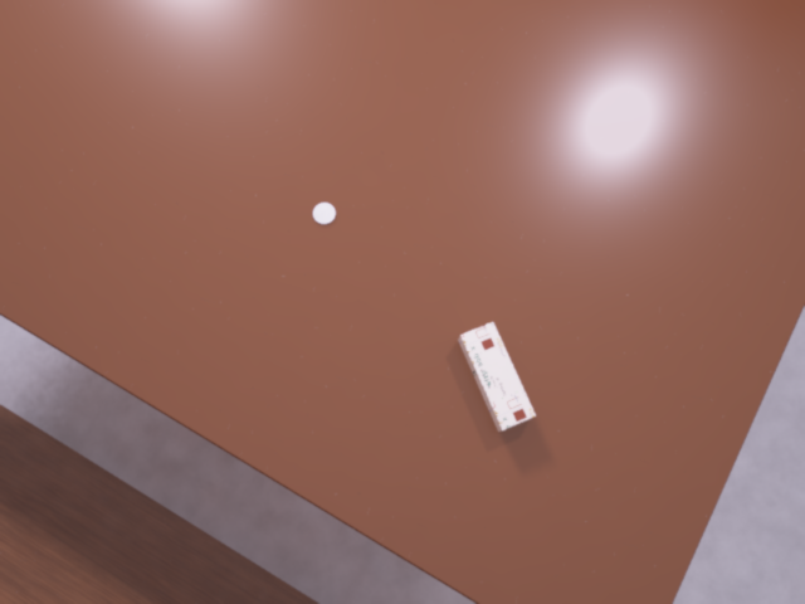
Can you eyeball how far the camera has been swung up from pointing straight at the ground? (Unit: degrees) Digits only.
13
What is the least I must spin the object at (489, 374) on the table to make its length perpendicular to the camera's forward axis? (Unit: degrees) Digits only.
67
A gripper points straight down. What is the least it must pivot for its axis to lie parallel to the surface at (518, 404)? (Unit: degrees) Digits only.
90
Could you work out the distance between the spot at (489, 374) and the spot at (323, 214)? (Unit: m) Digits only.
0.252
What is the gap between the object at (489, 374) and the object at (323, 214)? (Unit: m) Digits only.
0.190
